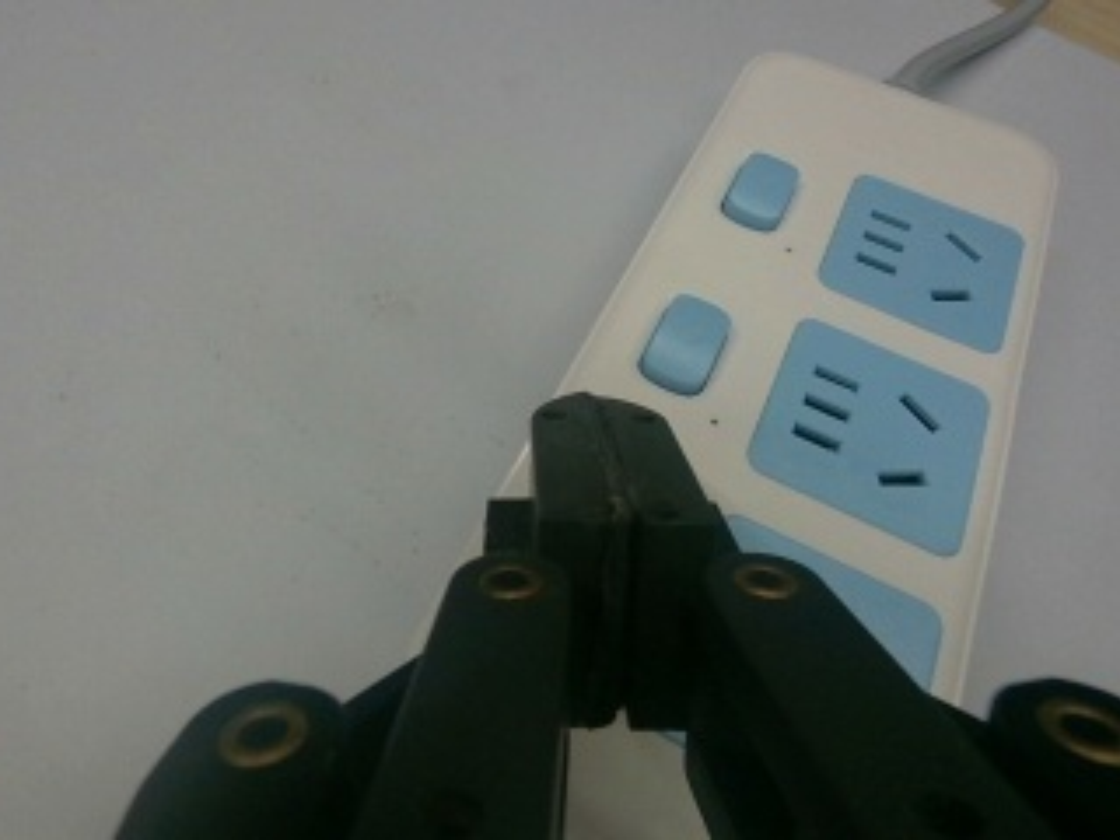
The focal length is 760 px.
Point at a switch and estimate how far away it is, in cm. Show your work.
Position in the image: (684, 344)
Opposite edges: (653, 329), (719, 362)
Apparent size = sqrt((719 - 653)^2 + (362 - 329)^2) = 74 px
Physical size ≈ 1.2 cm
Distance = focal length * physical size / apparent size = 760 * 1.2 / 74 = 12.3 cm
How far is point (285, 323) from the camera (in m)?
0.159
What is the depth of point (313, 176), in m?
0.181
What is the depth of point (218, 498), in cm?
13.9
